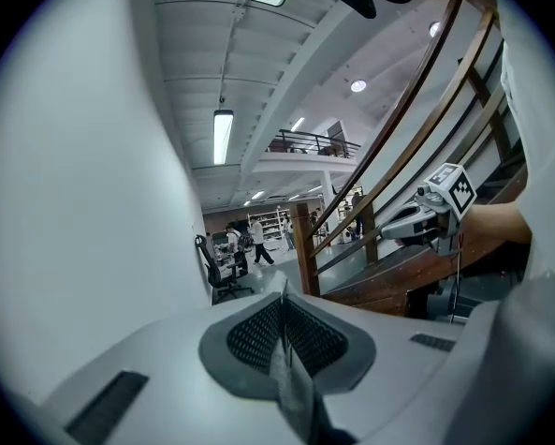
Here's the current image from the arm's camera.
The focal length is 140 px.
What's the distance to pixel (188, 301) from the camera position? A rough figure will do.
About 1.0 metres from the camera.
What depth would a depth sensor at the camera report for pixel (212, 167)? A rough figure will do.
Looks like 2.9 metres.
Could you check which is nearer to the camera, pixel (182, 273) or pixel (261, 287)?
Should be pixel (182, 273).
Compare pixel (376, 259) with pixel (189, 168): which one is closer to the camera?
Pixel (376, 259) is in front.
